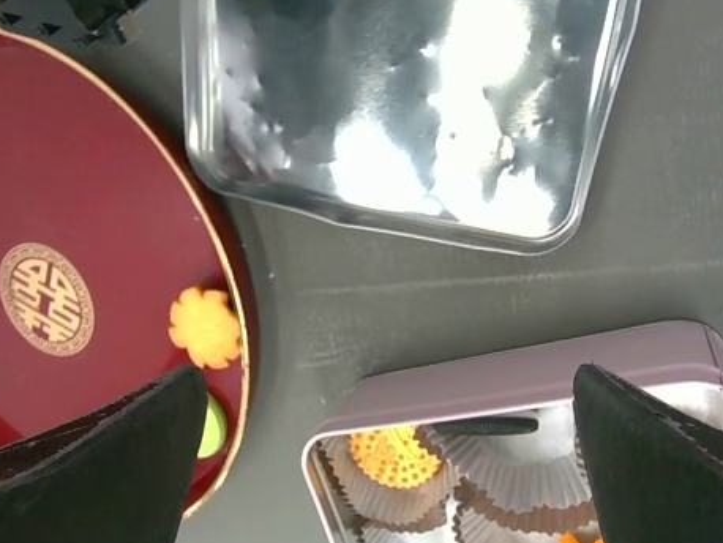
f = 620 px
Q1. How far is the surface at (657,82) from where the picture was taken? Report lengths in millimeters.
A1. Maybe 229 mm.

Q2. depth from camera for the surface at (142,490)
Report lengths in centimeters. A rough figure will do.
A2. Depth: 11 cm.

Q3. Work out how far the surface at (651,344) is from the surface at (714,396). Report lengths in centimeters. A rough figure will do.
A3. About 3 cm.

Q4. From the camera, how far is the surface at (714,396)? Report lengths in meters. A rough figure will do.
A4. Roughly 0.22 m.

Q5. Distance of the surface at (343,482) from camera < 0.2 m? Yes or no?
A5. No.

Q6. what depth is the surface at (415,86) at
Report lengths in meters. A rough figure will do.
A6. 0.26 m.

